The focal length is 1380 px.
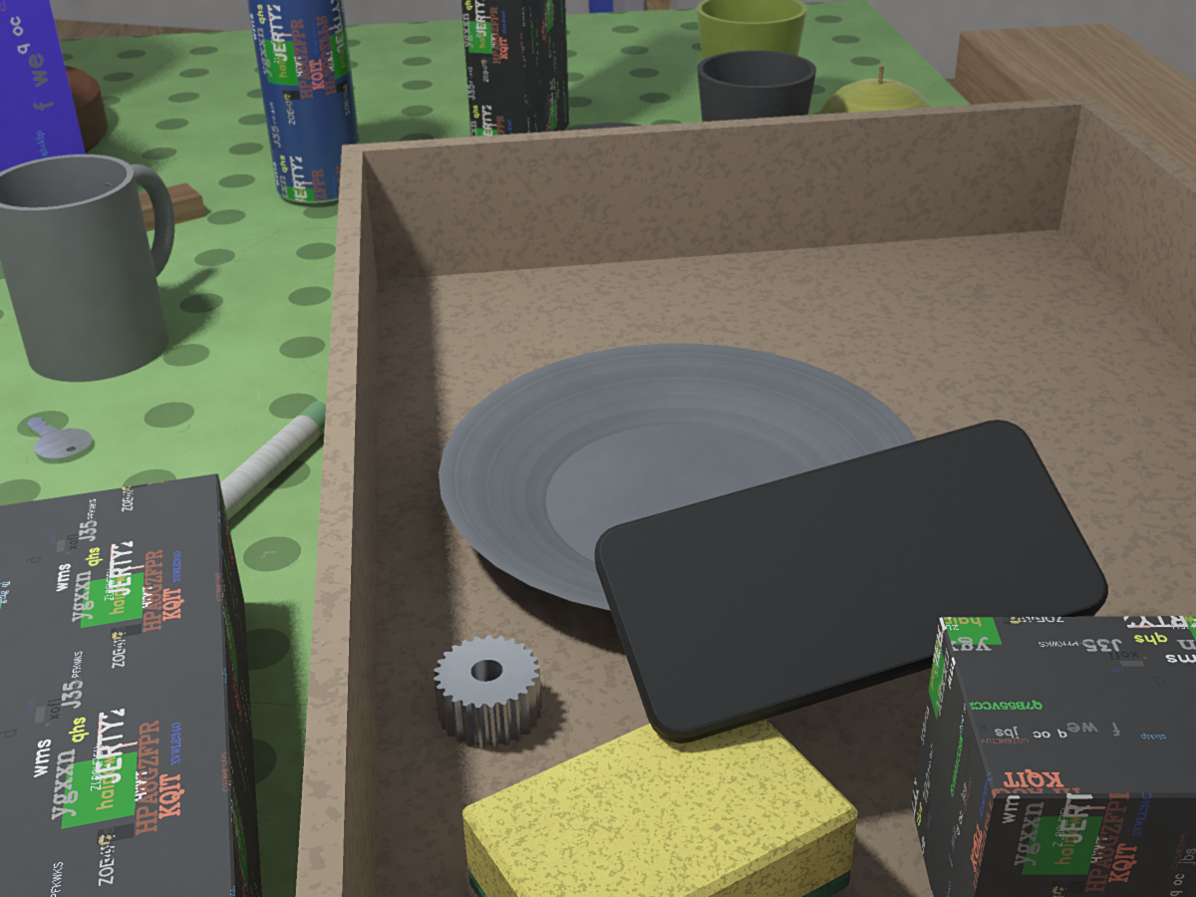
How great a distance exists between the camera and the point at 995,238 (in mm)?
763

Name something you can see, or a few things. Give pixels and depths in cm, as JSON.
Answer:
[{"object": "sponge", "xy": [667, 823], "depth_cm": 37.7}, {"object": "plate", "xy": [640, 448], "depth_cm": 58.5}]

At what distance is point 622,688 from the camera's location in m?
0.467

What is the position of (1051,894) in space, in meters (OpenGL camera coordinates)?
(0.113, -0.111, -0.344)

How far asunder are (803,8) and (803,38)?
0.739 feet

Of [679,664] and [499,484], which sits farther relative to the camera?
[499,484]

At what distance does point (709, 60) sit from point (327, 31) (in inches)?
8.46

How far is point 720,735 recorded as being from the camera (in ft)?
1.327

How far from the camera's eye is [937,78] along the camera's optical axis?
100.2cm

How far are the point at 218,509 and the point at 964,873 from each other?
0.263 meters

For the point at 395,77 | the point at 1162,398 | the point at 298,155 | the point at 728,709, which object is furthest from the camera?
the point at 395,77

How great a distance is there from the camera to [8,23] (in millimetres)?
723

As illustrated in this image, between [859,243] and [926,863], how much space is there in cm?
43.2

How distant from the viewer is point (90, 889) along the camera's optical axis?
332 mm

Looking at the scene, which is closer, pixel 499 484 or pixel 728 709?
pixel 728 709

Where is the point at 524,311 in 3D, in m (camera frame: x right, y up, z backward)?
(-0.037, 0.070, -0.700)

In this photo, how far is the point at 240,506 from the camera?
558mm

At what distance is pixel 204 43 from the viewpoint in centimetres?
110.7
